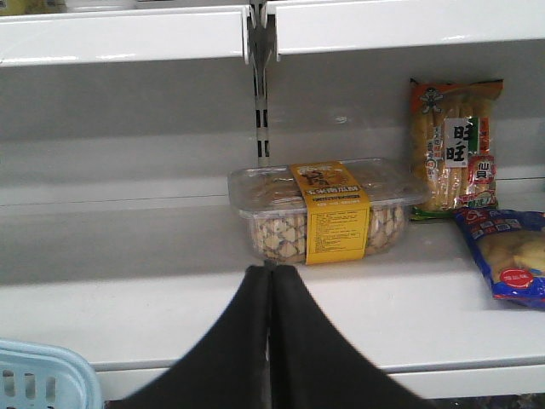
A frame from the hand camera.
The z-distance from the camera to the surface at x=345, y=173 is 0.54 metres.
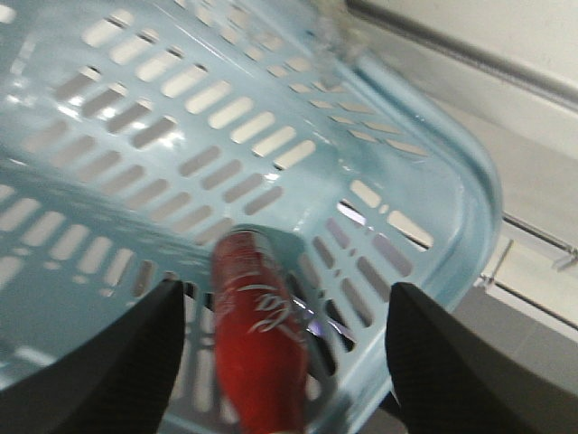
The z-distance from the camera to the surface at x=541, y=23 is 0.18 metres.
